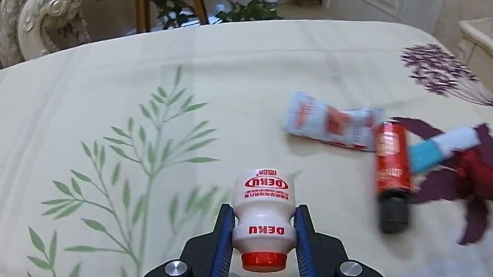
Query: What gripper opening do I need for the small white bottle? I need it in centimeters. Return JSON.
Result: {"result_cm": 2.0}
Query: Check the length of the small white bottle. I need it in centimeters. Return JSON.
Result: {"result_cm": 4.1}
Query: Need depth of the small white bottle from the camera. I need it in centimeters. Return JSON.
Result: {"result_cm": 10.4}
